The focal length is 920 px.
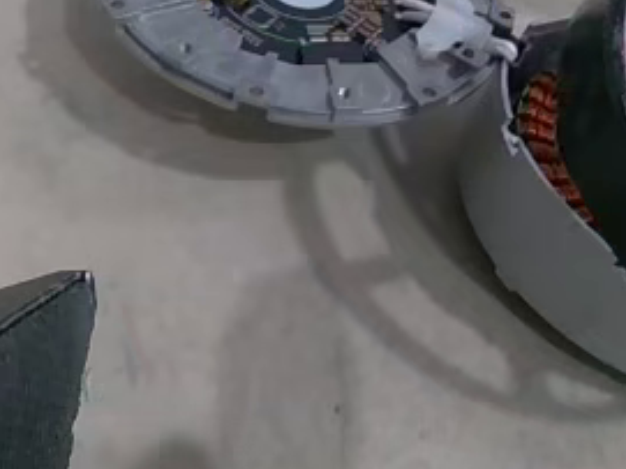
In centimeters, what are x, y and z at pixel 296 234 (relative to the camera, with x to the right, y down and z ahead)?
(-0.3, 0.0, 13.9)

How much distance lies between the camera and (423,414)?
127 mm

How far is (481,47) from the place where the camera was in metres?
0.151

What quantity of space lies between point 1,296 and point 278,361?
3.8cm

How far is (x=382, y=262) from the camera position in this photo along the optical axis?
0.465ft

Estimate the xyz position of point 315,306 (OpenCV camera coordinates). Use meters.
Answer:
(0.000, 0.010, 0.132)

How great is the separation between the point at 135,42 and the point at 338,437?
6.6cm

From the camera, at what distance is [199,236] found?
0.430 feet

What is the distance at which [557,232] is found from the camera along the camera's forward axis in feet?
0.435

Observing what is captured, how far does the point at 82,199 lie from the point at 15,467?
51 mm

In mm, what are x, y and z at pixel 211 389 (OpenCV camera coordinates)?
(-12, 19, 111)

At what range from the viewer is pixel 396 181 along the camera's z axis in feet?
0.502

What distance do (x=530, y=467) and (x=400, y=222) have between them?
43 mm

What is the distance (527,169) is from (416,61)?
2.7 cm

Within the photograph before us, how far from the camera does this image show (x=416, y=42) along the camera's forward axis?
0.490 feet

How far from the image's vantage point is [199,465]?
0.101m

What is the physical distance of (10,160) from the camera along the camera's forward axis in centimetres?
12.9

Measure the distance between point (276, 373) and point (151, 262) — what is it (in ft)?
0.073
